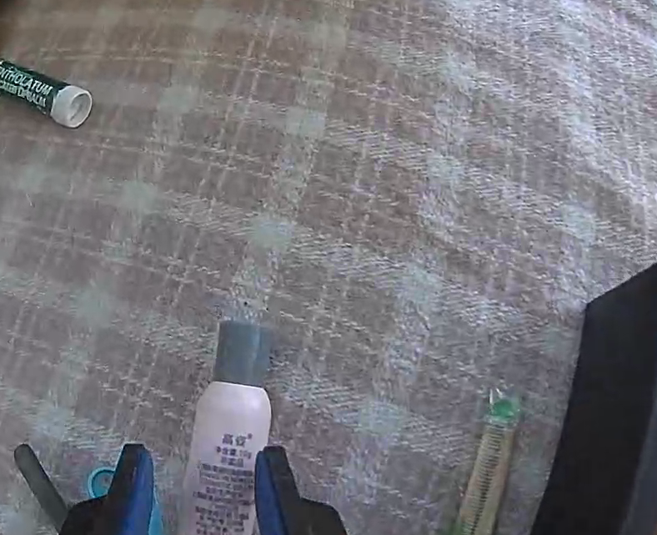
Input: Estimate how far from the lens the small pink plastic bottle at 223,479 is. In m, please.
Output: 0.121
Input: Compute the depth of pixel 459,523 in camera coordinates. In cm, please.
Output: 12.9
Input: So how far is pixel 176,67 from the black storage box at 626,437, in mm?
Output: 184
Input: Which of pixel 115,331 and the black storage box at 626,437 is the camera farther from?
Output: pixel 115,331
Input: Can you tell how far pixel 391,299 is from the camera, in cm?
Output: 15.0
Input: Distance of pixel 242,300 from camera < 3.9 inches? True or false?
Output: false
